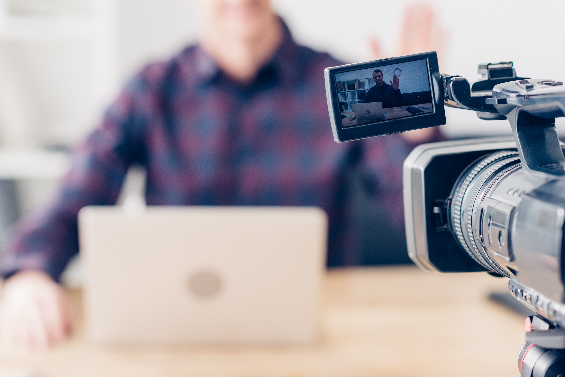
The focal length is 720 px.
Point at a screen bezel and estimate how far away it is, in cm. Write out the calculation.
Position in the image: (387, 123)
Opposite edges: (329, 111), (442, 90)
Apparent span = √((442 − 329)² + (111 − 90)²) = 115 px
True span ≈ 8.4 cm
Distance = focal length × true span ÷ apparent span = 720 × 8.4 ÷ 115 = 52.6 cm
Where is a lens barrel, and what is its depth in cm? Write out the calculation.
Position in the image: (475, 213)
Opposite edges: (477, 262), (487, 155)
Apparent span = √((487 − 477)² + (262 − 155)²) = 107 px
True span ≈ 8.7 cm
Distance = focal length × true span ÷ apparent span = 720 × 8.7 ÷ 107 = 58.5 cm
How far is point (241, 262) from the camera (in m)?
0.951
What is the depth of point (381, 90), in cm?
51.7
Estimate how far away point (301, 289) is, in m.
0.967
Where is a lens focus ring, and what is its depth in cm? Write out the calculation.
Position in the image: (469, 201)
Opposite edges: (469, 254), (483, 158)
Apparent span = √((483 − 469)² + (254 − 158)²) = 97 px
True span ≈ 8.0 cm
Distance = focal length × true span ÷ apparent span = 720 × 8.0 ÷ 97 = 59.4 cm
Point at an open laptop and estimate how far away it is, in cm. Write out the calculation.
Position in the image: (202, 274)
Opposite edges: (85, 274), (322, 271)
Apparent span = √((322 − 85)² + (274 − 271)²) = 237 px
True span ≈ 31.7 cm
Distance = focal length × true span ÷ apparent span = 720 × 31.7 ÷ 237 = 96.3 cm
